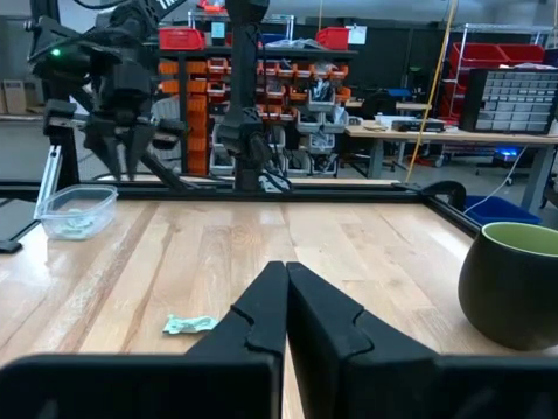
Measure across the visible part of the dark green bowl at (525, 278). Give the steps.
Real size ≈ 12.4 cm
Edges: (508, 346), (541, 226)
Size in the image = √((541 − 508)² + (346 − 226)²) = 124 px
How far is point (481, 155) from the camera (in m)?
3.60
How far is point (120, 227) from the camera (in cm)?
61.9
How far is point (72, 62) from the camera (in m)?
0.49
